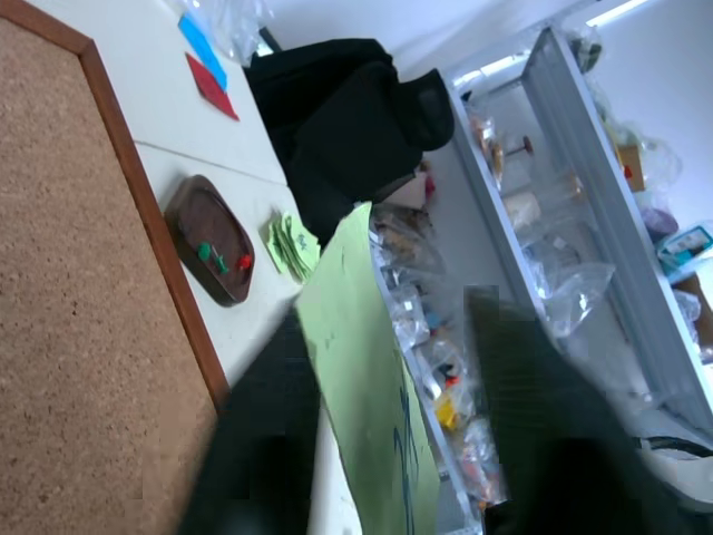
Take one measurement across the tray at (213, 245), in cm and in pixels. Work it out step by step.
Real size ≈ 9.4 cm
Edges: (176, 189), (247, 296)
Size in pixels = √((247 − 176)² + (296 − 189)²) = 128 px
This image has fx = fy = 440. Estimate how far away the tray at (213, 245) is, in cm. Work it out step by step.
Depth = focal length × real size / size in pixels = 440 × 9.4 / 128 = 32.3 cm
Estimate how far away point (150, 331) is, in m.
0.227
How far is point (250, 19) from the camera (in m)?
0.535
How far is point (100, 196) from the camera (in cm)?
22.5
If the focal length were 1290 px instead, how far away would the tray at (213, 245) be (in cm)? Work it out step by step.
Depth = focal length × real size / size in pixels = 1290 × 9.4 / 128 = 94.7 cm
